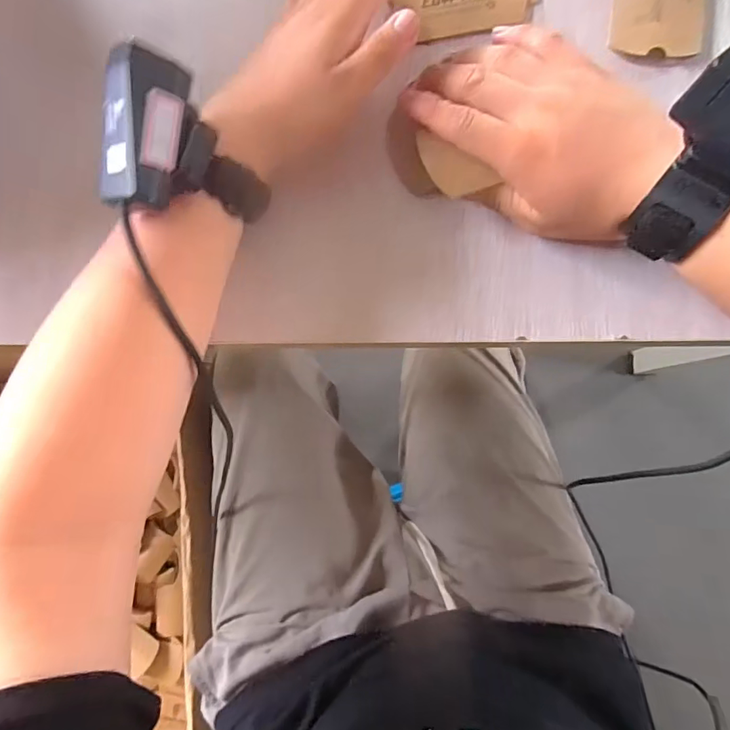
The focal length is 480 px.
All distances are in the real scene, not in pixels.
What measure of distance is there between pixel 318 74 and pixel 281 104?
0.026 metres

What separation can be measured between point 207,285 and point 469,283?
0.164 m

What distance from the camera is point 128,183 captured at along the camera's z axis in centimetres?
21.4

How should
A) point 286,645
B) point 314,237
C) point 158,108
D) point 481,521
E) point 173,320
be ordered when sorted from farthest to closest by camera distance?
point 481,521
point 286,645
point 314,237
point 173,320
point 158,108

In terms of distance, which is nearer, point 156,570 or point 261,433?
point 261,433

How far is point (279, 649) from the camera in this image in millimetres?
433

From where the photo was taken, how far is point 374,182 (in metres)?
0.321

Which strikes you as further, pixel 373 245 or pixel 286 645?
pixel 286 645

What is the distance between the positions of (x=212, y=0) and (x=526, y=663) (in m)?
0.575

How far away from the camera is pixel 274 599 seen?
449 mm

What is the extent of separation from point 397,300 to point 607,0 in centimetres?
24.3

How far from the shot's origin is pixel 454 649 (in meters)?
0.424

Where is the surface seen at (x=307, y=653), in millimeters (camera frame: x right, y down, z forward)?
(-52, 259, 425)

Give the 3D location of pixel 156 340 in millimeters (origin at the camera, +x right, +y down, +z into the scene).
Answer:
(-105, -12, 238)

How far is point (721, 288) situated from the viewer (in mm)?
268

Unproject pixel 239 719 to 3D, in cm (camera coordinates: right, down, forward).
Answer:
(-11.7, 32.6, 43.2)

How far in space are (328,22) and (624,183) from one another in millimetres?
183

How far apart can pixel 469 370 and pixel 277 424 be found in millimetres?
219

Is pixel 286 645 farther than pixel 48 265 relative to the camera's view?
Yes

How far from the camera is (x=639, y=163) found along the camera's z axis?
261 millimetres

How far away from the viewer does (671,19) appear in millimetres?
324

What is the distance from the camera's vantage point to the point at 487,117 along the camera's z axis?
0.278 metres

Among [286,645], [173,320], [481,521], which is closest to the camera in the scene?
[173,320]
